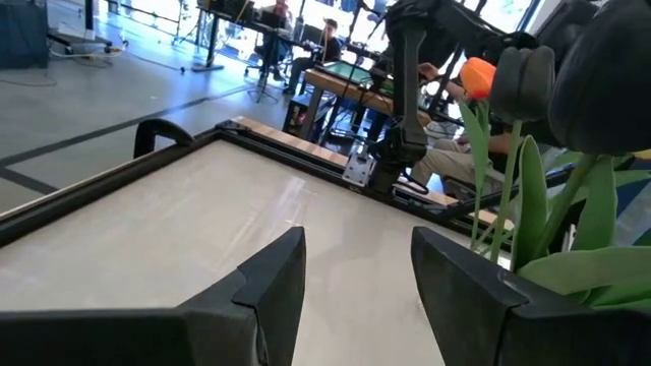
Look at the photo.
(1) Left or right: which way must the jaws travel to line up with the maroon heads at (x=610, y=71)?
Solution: right
